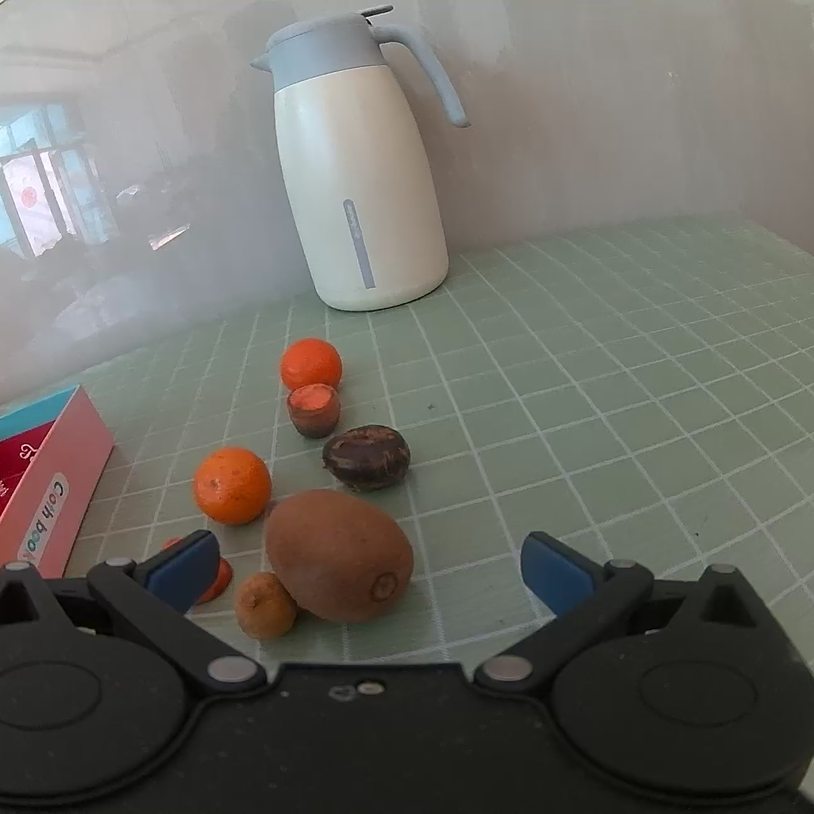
(1) 1 in wide hole, the dark brown fruit pass or not
(yes/no)
Solution: No
(2) depth of the dark brown fruit
Give it in inches.
Solution: Roughly 8 in
(3) How far is the white thermos jug located at (358, 170) from the brown kiwi located at (339, 555) in inches?
Solution: Roughly 12 in
(4) Out of the brown kiwi and the white thermos jug, which one is the farther away?
Solution: The white thermos jug
